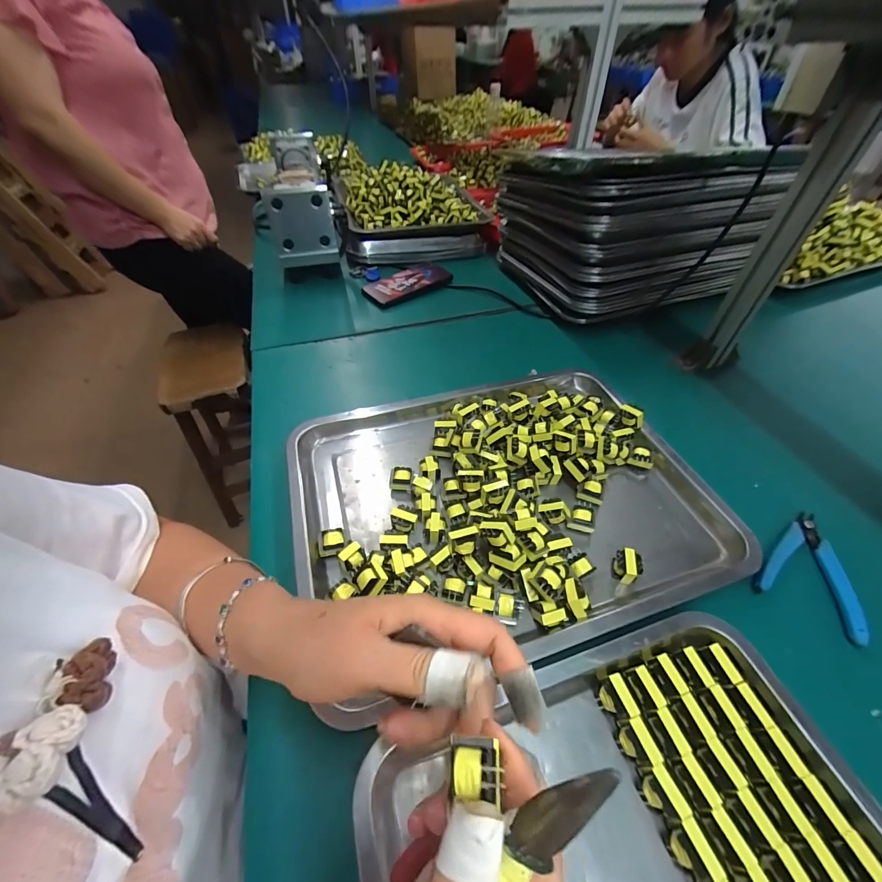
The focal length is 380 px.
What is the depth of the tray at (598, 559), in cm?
36.9
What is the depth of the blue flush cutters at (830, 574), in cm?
33.5
